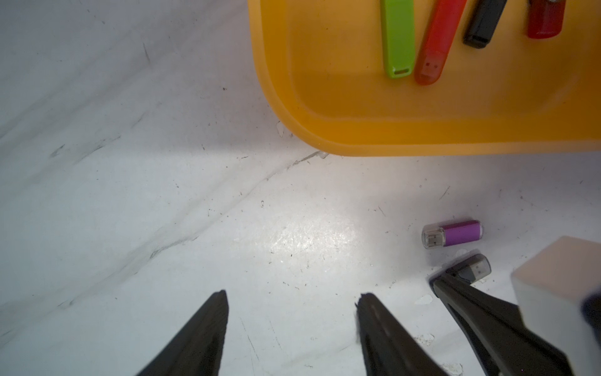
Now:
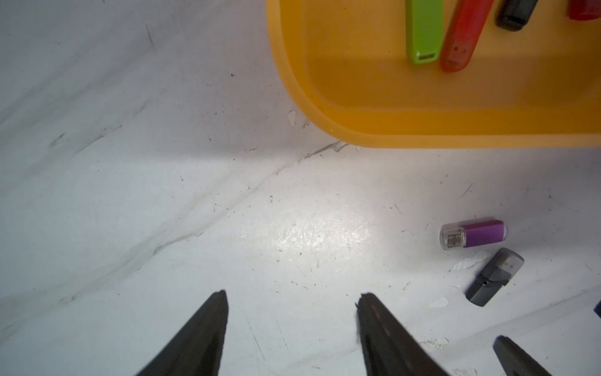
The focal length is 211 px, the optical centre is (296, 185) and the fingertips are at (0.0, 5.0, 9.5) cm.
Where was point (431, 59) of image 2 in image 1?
[406, 74]
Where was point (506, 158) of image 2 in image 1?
[480, 162]
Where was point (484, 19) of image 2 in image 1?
[451, 38]
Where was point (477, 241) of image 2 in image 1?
[455, 240]
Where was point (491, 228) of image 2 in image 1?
[468, 228]
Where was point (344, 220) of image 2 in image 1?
[332, 222]
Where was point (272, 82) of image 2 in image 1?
[261, 95]
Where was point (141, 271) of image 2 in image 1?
[138, 275]
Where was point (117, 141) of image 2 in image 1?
[115, 151]
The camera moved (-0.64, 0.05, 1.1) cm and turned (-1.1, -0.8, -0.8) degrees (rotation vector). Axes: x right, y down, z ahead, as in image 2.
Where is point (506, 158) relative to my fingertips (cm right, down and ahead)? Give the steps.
Same point in image 1: (480, 162)
Lens distortion: small
Without the rotation = (480, 162) rotated by (1.1, 0.8, 0.8) degrees = (486, 160)
Disparity in x = 486 - 506 = -20 px
Pixels from centre = 486 - 296 = 190 px
Depth = (focal length * move right - pixels from centre * move ahead) / disparity = (211 * (-0.64) - 190 * 1.1) / (-20) = (-135.04 - 209) / (-20) = -344.04 / (-20) = 17.2 cm
Right of the camera = (x - centre x) * depth / focal length = (506 - 296) * 17.2 / 211 = 17.1 cm
Down from the camera = (y - centre y) * depth / focal length = (158 - 185) * 17.2 / 211 = -2.2 cm
From the fingertips = (right, down, depth) - fingertips = (17.1, -2.2, 17.2) - (0.0, 5.0, 9.5) = (17.1, -7.2, 7.7) cm
If I closed now, would that point be between the fingertips? no
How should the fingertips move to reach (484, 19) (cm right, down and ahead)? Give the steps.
Same point in image 1: (451, 38)
Lens distortion: small
Without the rotation = (451, 38) rotated by (1.1, 0.8, 0.8) degrees = (460, 33)
Disparity in x = 460 - 484 = -24 px
Pixels from centre = 460 - 296 = 164 px
Depth = (focal length * move right - pixels from centre * move ahead) / disparity = (211 * (-0.64) - 164 * 1.1) / (-24) = (-135.04 - 180.4) / (-24) = -315.44 / (-24) = 13.1 cm
Right of the camera: about 11.7 cm
Down from the camera: about -9.6 cm
From the fingertips = (right, down, depth) - fingertips = (11.7, -9.6, 13.1) - (0.0, 5.0, 9.5) = (11.7, -14.6, 3.6) cm
If I closed now, would that point be between the fingertips? no
